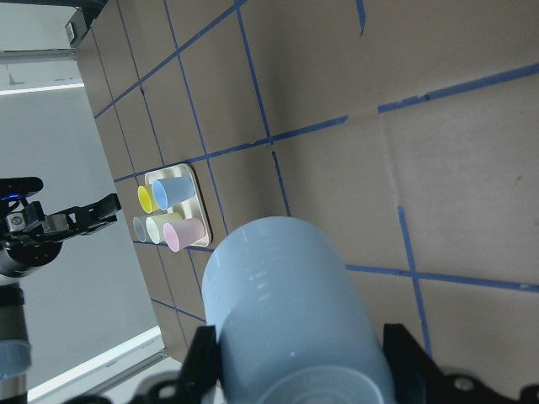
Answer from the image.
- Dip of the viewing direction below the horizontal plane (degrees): 37
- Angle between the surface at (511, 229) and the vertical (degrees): 90
